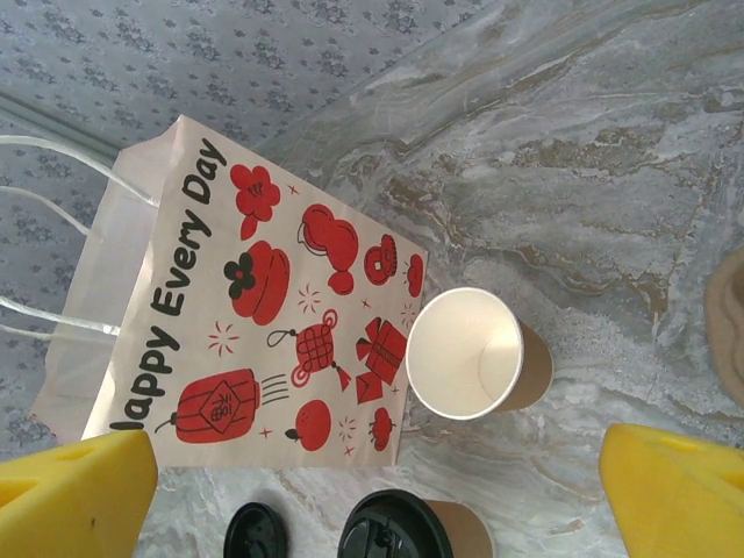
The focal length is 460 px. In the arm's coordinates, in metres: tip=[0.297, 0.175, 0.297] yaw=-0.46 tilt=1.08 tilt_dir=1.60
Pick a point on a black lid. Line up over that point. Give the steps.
Black lid: at (391, 523)
Going straight down, the gripper lands at: (671, 475)
Error right in the picture ~ -0.136 m
Error up in the picture ~ -0.024 m
Picture right, in the arm's axes = (cos(yaw), sin(yaw)) = (cos(-0.46), sin(-0.46)) = (0.896, -0.444)
Picture up, in the arm's axes = (-sin(yaw), cos(yaw)) = (0.444, 0.896)
Move = error right * picture right + error up * picture up = -0.136 * (0.896, -0.444) + (-0.024) * (0.444, 0.896) = (-0.133, 0.039) m
Goal = tip + move = (0.297, 0.175) + (-0.133, 0.039) = (0.164, 0.214) m
Length of the move = sqrt((-0.133)**2 + 0.039**2) = 0.139 m
Lined up before the move (within 0.02 m)? 0.139 >= 0.02, so no
